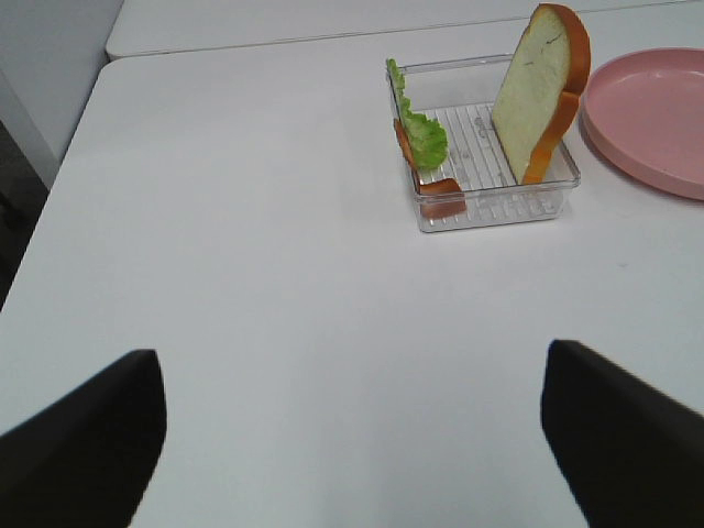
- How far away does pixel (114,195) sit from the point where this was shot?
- Approximately 52 cm.
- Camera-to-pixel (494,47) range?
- Approximately 65 cm.
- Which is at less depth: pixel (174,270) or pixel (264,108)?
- Pixel (174,270).
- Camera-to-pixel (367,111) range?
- Approximately 58 cm.
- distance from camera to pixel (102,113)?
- Approximately 61 cm.
